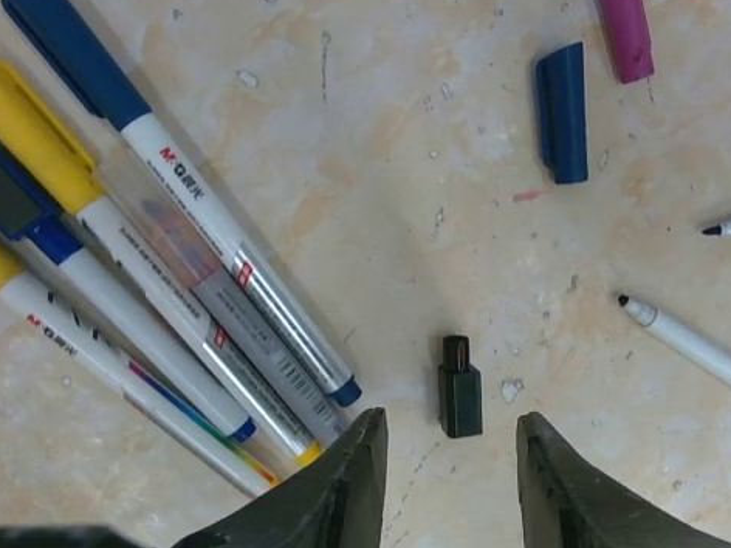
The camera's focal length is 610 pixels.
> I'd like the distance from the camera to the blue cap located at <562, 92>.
Looks like 18.5 cm.
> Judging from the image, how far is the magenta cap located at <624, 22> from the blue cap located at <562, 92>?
Close to 3.0 cm.
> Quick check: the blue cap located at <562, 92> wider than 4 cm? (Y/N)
N
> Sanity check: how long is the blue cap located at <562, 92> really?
I'd put the blue cap located at <562, 92> at 4.0 cm.
